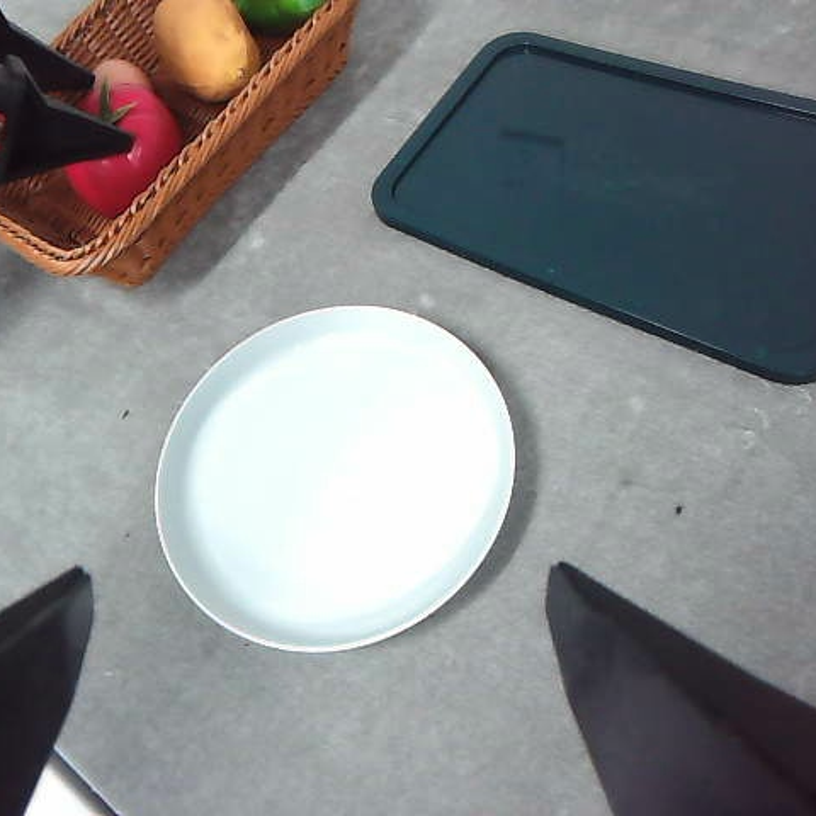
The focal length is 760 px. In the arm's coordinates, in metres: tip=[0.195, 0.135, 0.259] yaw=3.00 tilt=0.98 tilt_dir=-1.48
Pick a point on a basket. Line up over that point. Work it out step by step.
Basket: pixel (170, 192)
Going straight down, the gripper lands at: (502, 780)
Error right in the picture ~ -0.144 m
Error up in the picture ~ 0.303 m
Picture right, in the arm's axes = (cos(yaw), sin(yaw)) = (cos(3.00), sin(3.00)) = (-0.990, 0.141)
Picture up, in the arm's axes = (-sin(yaw), cos(yaw)) = (-0.141, -0.990)
Move = error right * picture right + error up * picture up = -0.144 * (-0.990, 0.141) + 0.303 * (-0.141, -0.990) = (0.100, -0.320) m
Target = tip + move = (0.195, 0.135) + (0.100, -0.320) = (0.295, -0.185) m
Distance to move = sqrt(0.100**2 + (-0.320)**2) = 0.335 m
Lined up before moving (within 0.02 m)? 0.335 >= 0.02, so no
